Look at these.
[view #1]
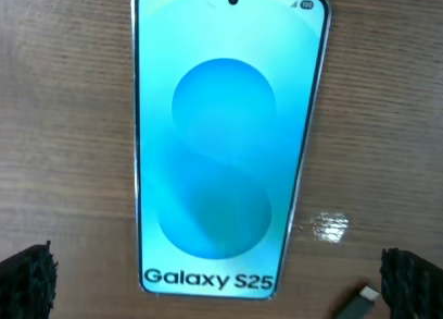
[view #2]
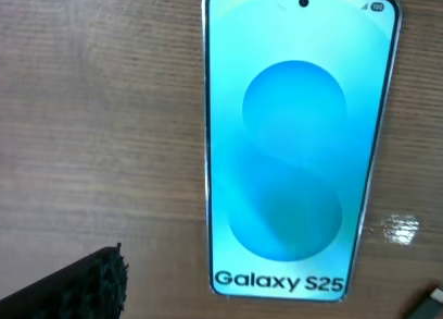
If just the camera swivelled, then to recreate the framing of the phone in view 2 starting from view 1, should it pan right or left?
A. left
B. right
A.

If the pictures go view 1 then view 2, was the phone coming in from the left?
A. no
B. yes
B.

